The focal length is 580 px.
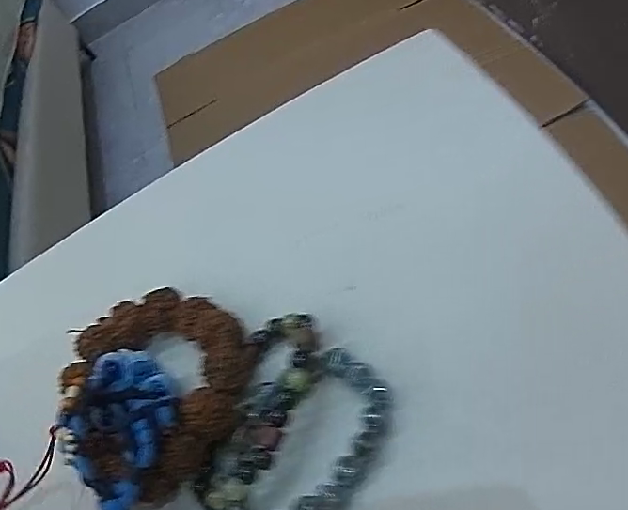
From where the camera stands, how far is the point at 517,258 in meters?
0.206

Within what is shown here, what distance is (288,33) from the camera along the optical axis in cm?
121.8

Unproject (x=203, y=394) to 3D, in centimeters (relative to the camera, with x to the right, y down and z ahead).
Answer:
(-3.9, 4.9, 19.6)

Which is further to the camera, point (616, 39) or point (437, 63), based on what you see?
point (616, 39)

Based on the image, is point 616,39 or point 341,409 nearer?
point 341,409

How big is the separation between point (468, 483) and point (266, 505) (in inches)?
2.78

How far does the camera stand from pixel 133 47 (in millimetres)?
1495

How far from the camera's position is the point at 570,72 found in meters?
0.848

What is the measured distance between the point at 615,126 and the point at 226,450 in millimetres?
816

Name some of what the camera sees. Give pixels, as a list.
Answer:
- grey bead bracelet (352, 460)
- blue woven bracelet (131, 394)
- brown bead bracelet (168, 324)

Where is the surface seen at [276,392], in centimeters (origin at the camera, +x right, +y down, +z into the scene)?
(-1.3, 4.8, 19.9)

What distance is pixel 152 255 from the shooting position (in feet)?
0.924

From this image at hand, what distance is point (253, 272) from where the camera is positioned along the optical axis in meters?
0.250

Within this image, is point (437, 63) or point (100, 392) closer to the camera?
point (100, 392)

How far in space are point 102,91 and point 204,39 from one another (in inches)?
12.08

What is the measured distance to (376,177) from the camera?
25.4 centimetres

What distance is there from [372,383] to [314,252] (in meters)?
0.070

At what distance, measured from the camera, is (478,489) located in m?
0.166
